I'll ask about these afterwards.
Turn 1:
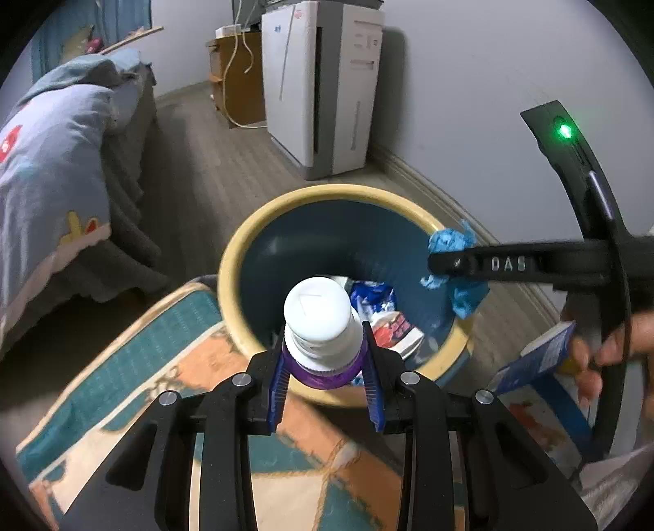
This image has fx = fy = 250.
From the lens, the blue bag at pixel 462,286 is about 17.3 centimeters away.
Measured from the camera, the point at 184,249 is 58.0 centimeters away.
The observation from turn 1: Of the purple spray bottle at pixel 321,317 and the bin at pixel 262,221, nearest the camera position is the purple spray bottle.
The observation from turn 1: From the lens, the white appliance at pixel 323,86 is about 53.0 centimeters away.
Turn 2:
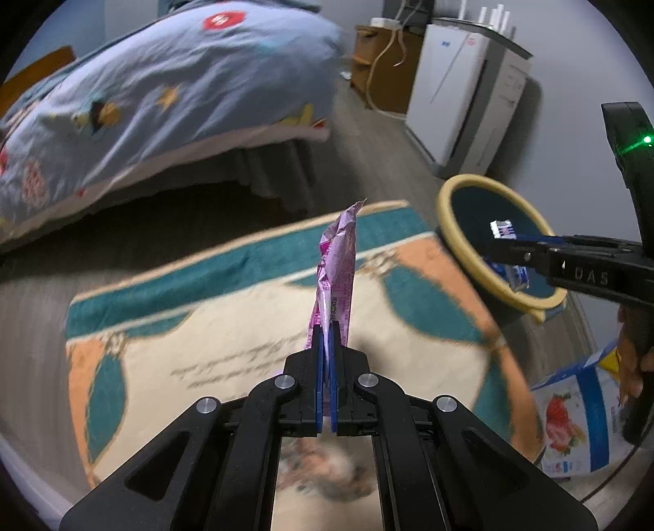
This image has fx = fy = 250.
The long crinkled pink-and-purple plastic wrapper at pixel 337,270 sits 12.8 centimeters from the camera.
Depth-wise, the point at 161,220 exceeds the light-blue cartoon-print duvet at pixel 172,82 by 33.3 centimeters.
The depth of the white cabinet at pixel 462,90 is 54.5 centimeters.
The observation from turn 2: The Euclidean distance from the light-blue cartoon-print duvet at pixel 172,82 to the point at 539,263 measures 51.2 centimeters.
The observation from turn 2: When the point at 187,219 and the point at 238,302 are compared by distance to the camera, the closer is the point at 238,302.
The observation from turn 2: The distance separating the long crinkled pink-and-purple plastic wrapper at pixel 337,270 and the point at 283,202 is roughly 48.3 centimeters.
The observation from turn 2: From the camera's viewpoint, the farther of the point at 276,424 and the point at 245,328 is the point at 245,328.
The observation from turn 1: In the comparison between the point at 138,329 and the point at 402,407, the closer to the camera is the point at 402,407.
